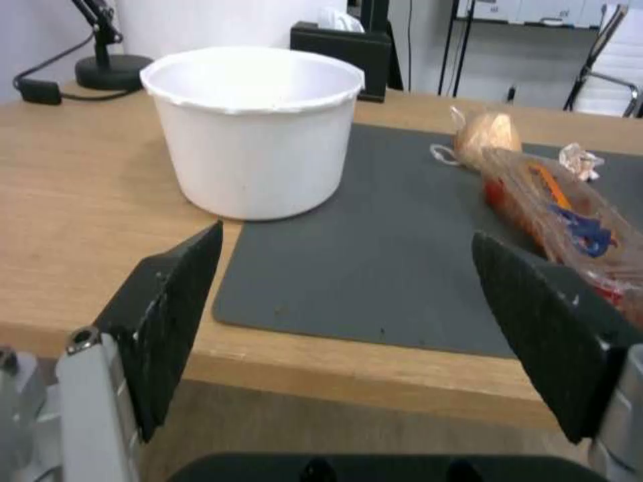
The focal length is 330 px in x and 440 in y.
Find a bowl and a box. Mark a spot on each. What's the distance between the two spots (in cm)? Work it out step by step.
Bowl: pixel (255, 127), depth: about 26.2 cm
Box: pixel (563, 220), depth: about 29.2 cm
Offset in the image plane: about 27.8 cm
Depth offset = 29.2 - 26.2 = 3.0 cm
Distance = sqrt(offset in the image plane^2 + depth offset^2) = sqrt(27.8^2 + 3.0^2) = 28.0 cm
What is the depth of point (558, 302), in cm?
8.1
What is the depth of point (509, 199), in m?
0.345
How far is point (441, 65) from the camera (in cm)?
276.6
